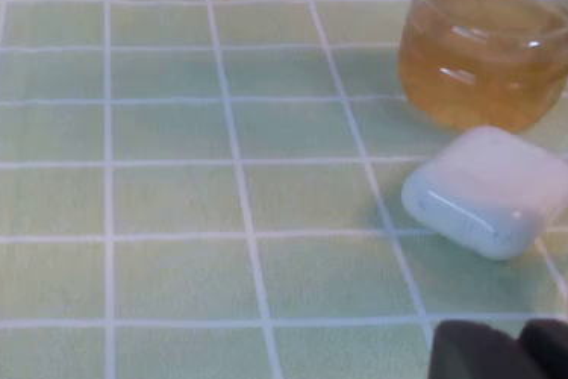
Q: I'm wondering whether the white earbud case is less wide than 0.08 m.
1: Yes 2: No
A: 1
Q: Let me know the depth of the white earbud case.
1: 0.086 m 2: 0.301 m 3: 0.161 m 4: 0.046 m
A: 2
